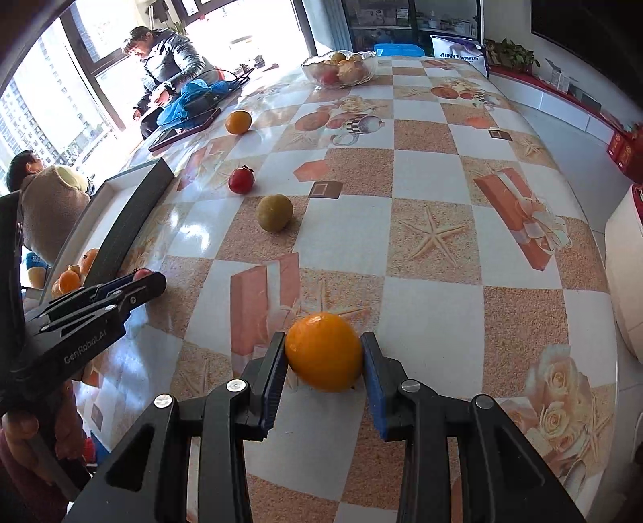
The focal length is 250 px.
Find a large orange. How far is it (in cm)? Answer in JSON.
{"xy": [322, 345], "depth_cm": 10.2}
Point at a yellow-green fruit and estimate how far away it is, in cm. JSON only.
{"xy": [275, 207], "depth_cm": 16.0}
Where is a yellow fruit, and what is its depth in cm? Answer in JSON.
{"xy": [240, 120], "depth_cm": 25.7}
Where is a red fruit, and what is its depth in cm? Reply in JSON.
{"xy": [242, 178], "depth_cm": 19.3}
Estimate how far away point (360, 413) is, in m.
0.109
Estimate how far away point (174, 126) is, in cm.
38.2
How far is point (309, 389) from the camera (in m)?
0.120
